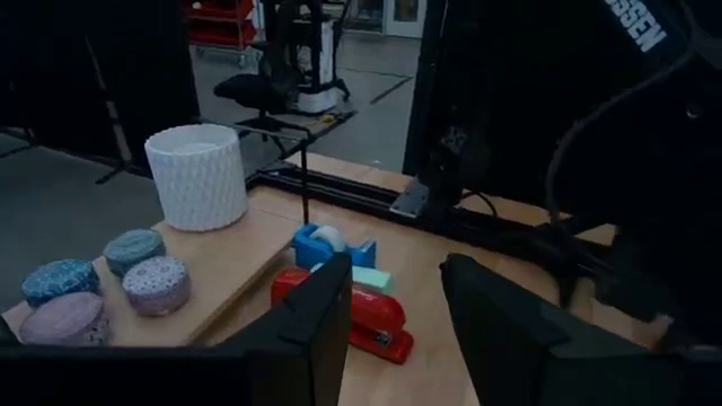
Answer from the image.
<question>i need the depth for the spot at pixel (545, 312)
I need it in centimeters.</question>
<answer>6.8 cm</answer>
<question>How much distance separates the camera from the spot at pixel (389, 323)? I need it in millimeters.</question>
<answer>390 mm</answer>
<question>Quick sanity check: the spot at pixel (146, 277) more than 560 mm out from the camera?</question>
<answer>nope</answer>
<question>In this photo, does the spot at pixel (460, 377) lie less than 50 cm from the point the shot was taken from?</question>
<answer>yep</answer>
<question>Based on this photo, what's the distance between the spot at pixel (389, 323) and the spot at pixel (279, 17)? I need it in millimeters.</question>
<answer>2904 mm</answer>
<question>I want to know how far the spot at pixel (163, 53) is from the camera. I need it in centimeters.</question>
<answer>164.6 cm</answer>
